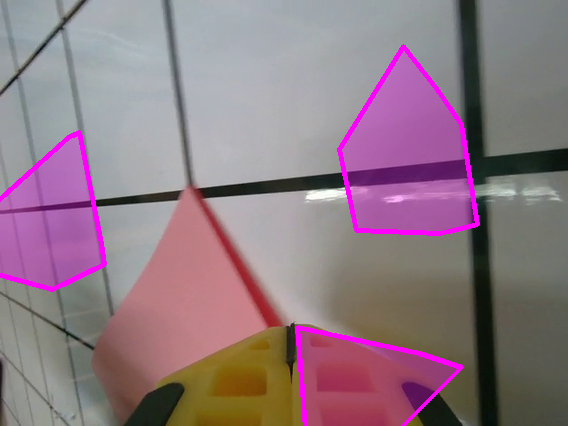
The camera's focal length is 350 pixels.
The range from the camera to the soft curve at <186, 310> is 15.2 cm.
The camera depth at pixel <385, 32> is 7.9 cm.
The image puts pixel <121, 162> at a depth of 17.1 cm.
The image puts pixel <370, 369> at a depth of 6.8 cm.
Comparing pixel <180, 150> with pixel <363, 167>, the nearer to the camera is pixel <363, 167>.
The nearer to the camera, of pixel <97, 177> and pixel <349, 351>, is pixel <349, 351>.
